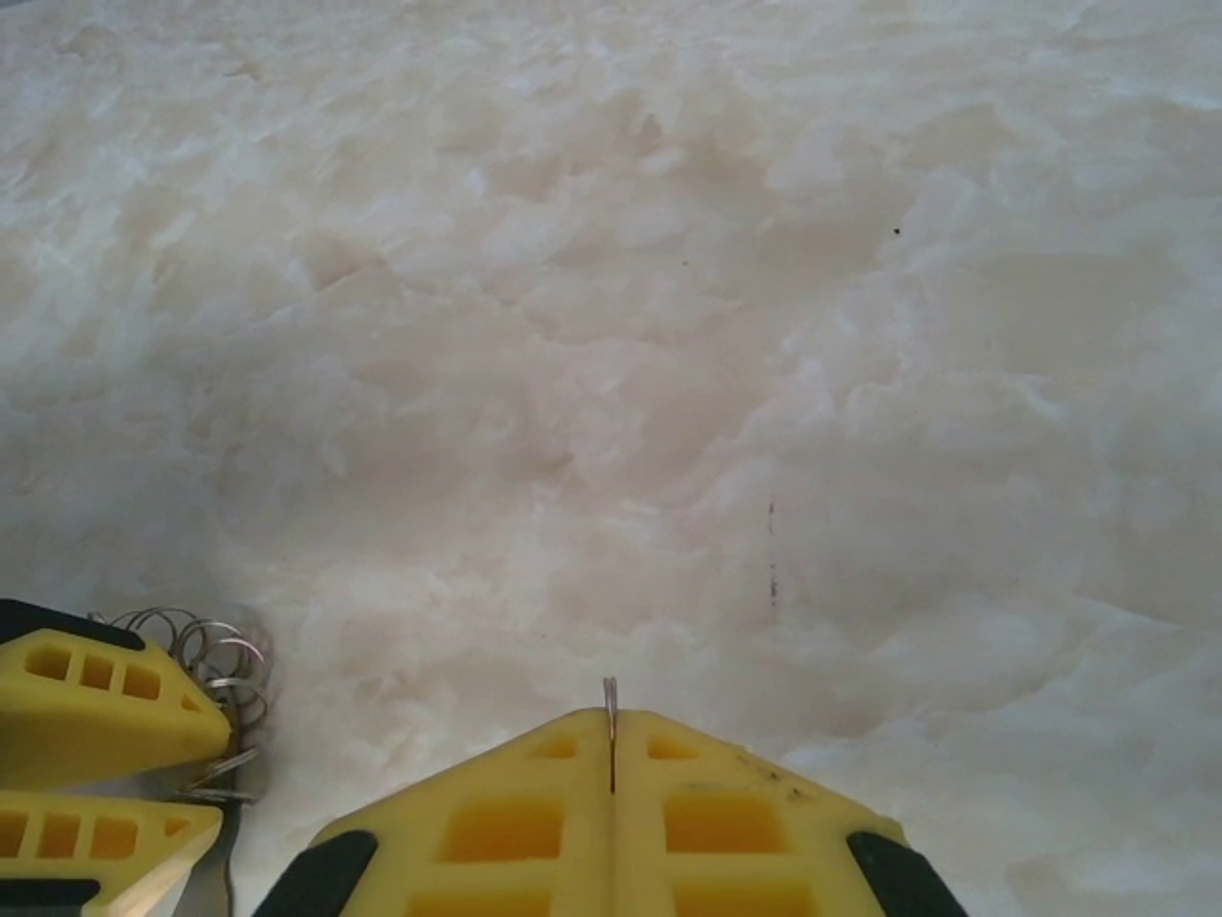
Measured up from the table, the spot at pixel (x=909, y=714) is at 0.0 centimeters.
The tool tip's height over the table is 11.7 centimeters.
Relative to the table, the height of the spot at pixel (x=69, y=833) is 5.7 centimeters.
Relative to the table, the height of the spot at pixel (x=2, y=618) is 6.8 centimeters.
